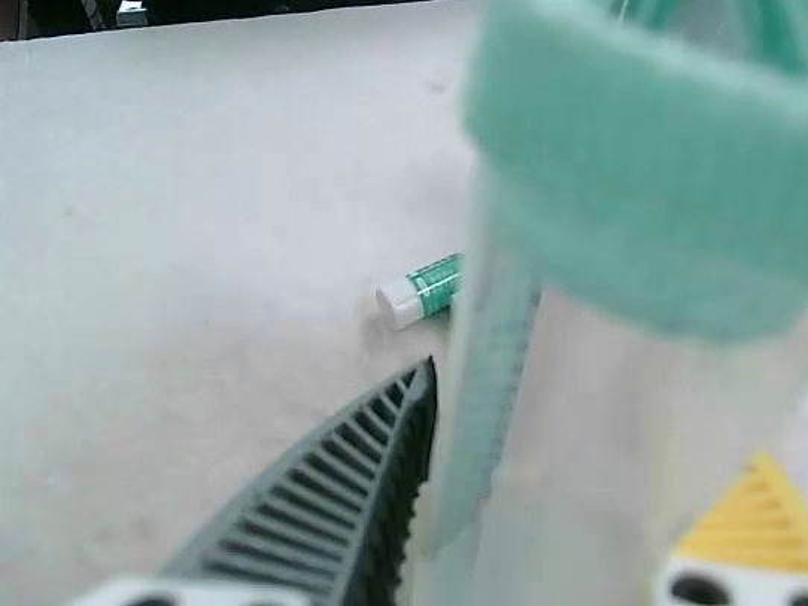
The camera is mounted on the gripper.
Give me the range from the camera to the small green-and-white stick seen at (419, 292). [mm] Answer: 278 mm
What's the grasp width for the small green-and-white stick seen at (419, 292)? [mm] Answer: 21 mm
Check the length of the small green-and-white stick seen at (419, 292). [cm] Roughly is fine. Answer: 3 cm
